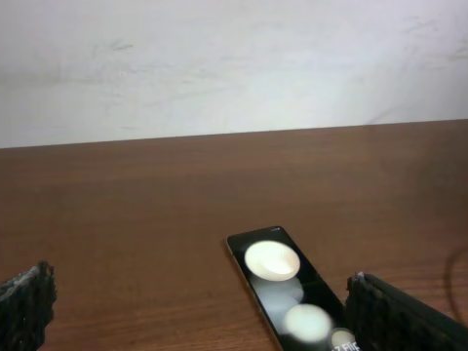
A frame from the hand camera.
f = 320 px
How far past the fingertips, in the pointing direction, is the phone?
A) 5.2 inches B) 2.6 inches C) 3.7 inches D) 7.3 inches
A

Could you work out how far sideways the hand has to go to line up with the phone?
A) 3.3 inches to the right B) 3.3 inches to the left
A

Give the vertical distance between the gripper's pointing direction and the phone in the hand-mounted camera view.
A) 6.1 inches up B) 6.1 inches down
B

